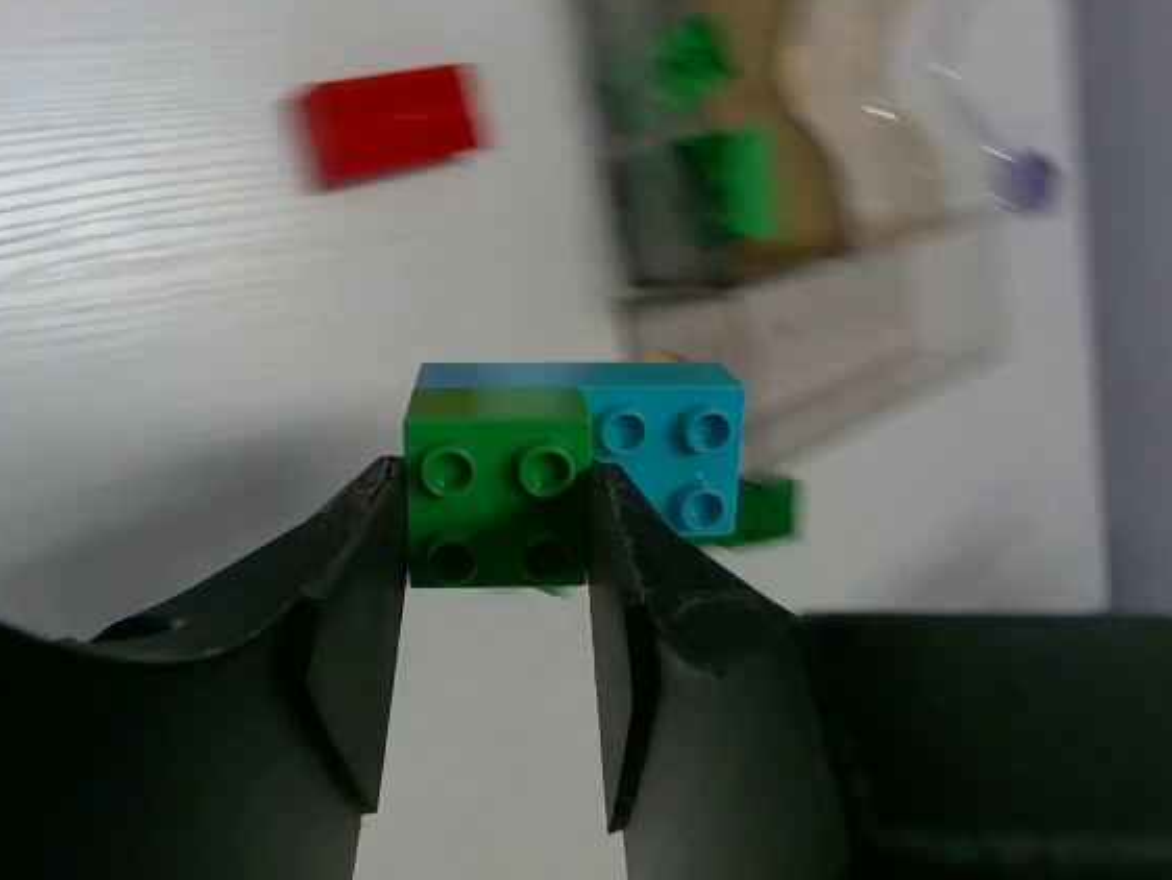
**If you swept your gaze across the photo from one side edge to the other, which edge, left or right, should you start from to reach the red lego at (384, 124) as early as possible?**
left

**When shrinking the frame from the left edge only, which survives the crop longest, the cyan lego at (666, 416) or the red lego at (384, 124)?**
the cyan lego

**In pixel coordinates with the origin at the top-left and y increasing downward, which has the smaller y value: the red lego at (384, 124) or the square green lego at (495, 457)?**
the red lego

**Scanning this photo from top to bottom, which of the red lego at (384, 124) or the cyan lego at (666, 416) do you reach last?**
the cyan lego

